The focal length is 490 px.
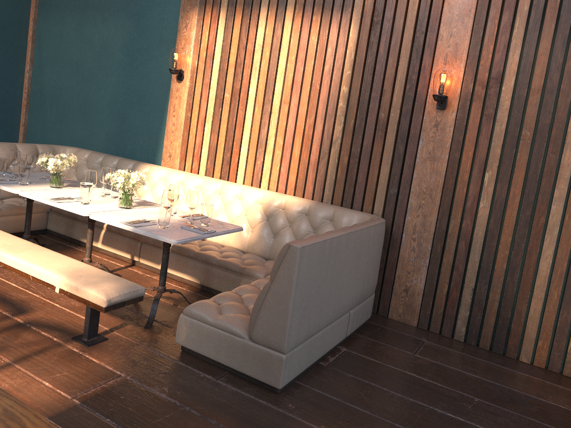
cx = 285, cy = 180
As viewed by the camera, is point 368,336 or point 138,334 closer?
point 138,334

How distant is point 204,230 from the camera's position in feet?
11.1

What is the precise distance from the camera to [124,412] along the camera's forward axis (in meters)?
2.38

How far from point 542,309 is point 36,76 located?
638 centimetres

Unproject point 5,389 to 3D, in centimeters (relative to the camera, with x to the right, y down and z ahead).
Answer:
(-137, 103, 242)

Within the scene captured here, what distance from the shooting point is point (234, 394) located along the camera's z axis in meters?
2.68

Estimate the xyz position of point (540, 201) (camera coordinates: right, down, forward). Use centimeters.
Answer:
(186, 15, 361)

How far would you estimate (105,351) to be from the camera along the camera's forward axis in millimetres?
2931

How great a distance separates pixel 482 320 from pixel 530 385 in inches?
24.9

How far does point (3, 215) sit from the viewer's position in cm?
470

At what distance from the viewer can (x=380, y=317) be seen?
418cm

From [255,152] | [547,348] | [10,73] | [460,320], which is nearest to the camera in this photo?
[547,348]

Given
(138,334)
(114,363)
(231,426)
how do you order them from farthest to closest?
(138,334), (114,363), (231,426)

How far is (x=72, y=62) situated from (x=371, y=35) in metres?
3.92

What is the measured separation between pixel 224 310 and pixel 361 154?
194 cm

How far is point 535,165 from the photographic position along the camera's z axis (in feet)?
11.9

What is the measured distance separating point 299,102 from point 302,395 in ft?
8.70

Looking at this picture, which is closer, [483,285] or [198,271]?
[483,285]

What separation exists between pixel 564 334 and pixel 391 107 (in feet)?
7.06

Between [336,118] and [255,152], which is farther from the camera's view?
[255,152]

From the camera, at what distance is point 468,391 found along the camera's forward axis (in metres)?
3.11

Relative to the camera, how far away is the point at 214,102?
5.04 m

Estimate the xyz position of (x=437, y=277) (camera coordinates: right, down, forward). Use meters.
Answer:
(1.24, 0.79, 4.01)
